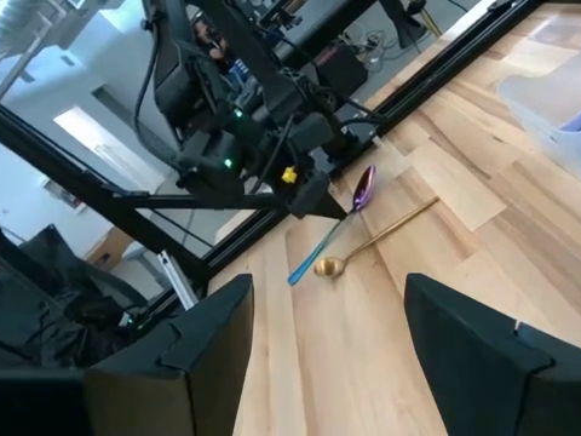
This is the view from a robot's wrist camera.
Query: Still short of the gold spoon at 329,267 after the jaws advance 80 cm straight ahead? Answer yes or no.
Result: No
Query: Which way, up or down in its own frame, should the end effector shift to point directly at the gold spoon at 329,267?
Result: Down
